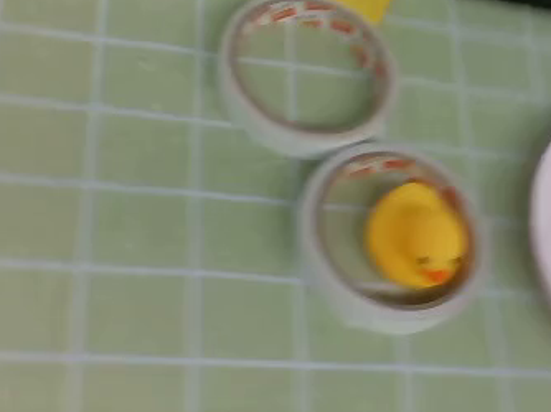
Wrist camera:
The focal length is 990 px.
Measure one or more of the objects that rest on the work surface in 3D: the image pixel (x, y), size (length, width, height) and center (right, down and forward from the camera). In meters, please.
roll of tape: [386, 309]; [0.095, 0.088, 0.017]; [0.052, 0.016, 0.475] m

